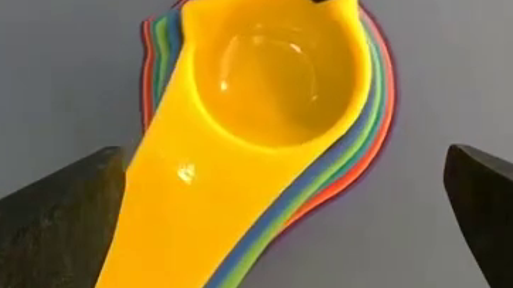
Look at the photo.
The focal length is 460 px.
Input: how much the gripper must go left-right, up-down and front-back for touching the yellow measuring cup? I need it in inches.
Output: left: 0.3 inches; up: 0.3 inches; forward: 1.3 inches
